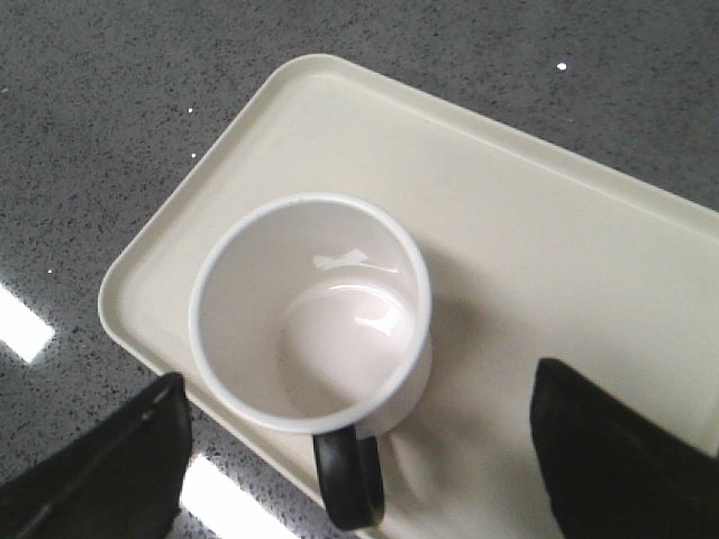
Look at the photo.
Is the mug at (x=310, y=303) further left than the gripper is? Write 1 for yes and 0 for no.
1

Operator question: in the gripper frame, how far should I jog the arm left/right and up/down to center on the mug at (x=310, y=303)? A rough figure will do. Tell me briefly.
Move 1 inch left and 2 inches down.

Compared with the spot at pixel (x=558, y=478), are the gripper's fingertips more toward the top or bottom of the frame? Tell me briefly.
The gripper's fingertips are nearer the top of the frame than the spot at pixel (x=558, y=478).

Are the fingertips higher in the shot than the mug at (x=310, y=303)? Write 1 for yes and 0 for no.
0.

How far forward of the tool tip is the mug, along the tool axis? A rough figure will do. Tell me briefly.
Approximately 7 inches.

